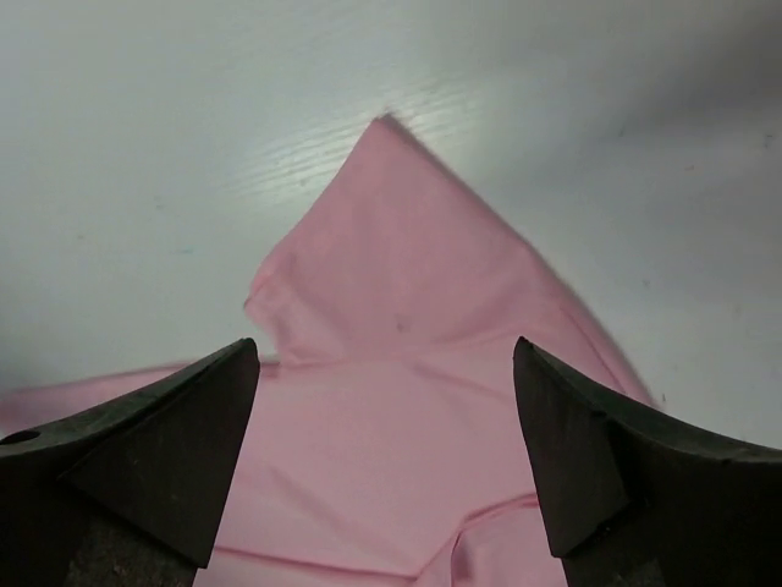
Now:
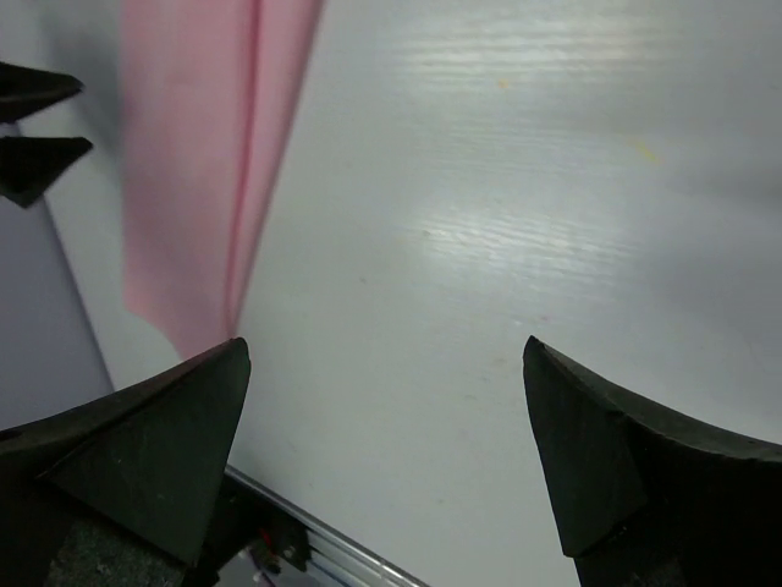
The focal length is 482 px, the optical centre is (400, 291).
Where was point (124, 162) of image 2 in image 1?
hidden
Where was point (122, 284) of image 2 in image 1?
hidden
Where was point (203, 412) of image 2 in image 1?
on the gripper
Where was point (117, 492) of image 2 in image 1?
on the gripper
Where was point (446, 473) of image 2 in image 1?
out of view
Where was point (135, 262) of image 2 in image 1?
hidden
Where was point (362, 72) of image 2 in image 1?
hidden
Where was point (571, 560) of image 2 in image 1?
on the gripper
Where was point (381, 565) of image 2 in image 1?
out of view
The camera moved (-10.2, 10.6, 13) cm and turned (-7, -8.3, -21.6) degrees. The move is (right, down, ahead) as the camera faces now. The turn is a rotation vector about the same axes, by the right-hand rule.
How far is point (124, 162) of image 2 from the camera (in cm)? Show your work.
Match in image 1: hidden, so can't triangulate
Estimated depth: about 44.9 cm
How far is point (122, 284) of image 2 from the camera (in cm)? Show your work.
Match in image 1: hidden, so can't triangulate
Estimated depth: about 55.0 cm
